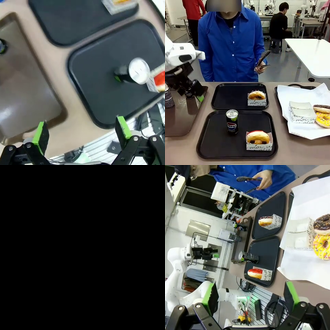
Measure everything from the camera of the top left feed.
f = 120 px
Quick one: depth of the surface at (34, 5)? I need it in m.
roughly 0.338 m
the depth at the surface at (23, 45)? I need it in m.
roughly 0.346 m
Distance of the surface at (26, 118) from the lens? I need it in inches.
roughly 14.2 in
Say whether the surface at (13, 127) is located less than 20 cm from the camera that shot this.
no
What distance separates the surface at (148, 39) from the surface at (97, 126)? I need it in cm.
roughly 33.2 cm
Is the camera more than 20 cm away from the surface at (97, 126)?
yes
